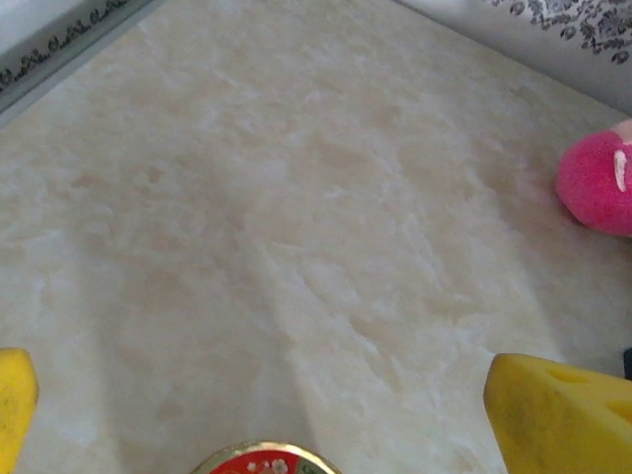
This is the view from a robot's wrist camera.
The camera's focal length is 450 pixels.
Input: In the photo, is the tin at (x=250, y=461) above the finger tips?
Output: Nope.
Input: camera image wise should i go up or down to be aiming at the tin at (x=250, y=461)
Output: down
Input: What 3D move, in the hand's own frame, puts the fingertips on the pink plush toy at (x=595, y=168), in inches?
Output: right by 10.3 / down by 2.1 / forward by 10.3
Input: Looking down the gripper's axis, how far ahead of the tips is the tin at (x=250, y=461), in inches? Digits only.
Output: 2.4
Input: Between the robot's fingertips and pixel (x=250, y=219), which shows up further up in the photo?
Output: Pixel (x=250, y=219).
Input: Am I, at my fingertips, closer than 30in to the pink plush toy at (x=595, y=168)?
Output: Yep.
